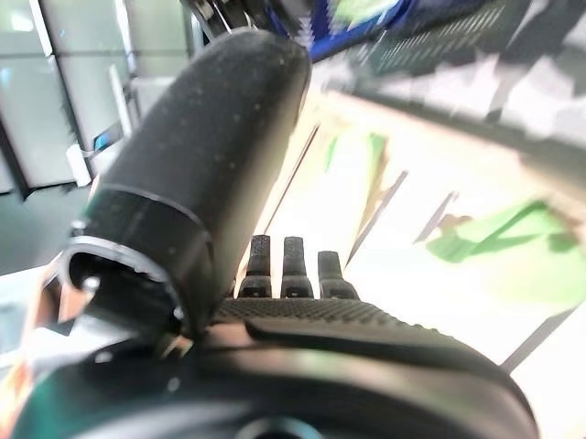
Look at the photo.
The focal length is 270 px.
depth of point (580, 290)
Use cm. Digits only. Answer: 20.8
